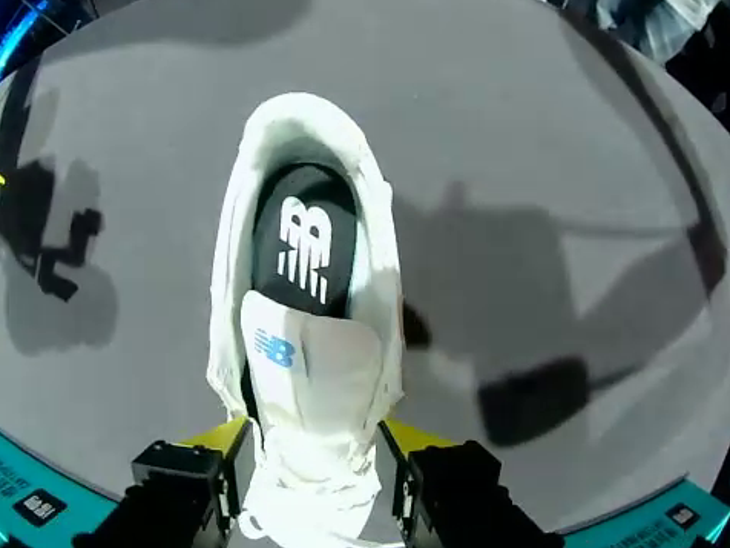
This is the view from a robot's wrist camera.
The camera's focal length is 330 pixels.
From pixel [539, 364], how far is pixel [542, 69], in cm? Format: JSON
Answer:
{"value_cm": 27.3}
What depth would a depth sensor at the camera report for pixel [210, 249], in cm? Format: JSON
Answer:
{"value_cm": 22.1}
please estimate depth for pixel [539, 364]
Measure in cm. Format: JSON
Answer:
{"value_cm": 22.8}
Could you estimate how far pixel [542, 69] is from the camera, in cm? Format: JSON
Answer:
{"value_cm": 23.7}
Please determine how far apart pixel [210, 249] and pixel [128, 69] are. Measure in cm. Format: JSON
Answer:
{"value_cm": 24.0}
